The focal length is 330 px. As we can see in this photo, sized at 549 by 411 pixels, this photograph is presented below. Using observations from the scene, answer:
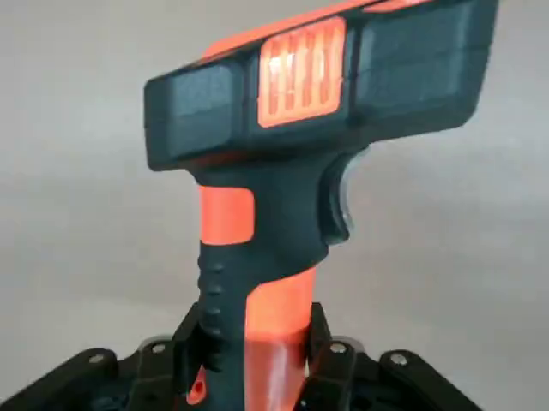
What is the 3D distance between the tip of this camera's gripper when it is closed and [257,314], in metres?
0.043

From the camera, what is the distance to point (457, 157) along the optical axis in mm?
381

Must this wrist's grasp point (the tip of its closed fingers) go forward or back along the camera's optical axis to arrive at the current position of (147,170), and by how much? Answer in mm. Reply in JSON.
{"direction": "forward", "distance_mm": 244}

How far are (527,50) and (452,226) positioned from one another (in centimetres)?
20.8

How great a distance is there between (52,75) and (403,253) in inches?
18.48

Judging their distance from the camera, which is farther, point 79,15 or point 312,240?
point 79,15

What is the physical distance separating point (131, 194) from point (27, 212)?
14.0 cm

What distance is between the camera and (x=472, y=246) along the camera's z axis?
393 millimetres

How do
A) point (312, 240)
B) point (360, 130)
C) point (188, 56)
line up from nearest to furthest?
point (360, 130) → point (312, 240) → point (188, 56)

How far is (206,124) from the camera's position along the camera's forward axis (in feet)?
0.304

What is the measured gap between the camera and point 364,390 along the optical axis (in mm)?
96

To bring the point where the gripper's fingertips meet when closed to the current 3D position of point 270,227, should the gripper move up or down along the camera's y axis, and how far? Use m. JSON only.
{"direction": "up", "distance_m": 0.045}

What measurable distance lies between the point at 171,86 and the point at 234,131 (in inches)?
0.93

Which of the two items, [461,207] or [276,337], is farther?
[461,207]

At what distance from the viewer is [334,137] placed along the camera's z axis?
8.7cm

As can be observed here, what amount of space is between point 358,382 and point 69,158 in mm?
429

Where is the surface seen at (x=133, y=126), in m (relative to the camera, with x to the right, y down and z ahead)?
(-0.170, -0.100, 0.394)

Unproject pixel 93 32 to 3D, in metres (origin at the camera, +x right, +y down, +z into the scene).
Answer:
(-0.213, -0.208, 0.383)

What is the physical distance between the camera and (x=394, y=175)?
1.271ft

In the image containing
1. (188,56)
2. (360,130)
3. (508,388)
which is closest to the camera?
(360,130)

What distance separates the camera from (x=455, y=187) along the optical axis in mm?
386

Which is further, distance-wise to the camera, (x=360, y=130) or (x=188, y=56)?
(x=188, y=56)

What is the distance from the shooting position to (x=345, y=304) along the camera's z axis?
41.1cm

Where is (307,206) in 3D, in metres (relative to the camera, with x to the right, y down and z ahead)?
(0.010, -0.001, 0.105)

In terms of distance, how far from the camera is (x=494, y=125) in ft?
1.227

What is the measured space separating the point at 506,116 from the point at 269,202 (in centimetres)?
38.9

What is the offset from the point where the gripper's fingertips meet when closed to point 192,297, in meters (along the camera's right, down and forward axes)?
(-0.097, 0.060, 0.263)
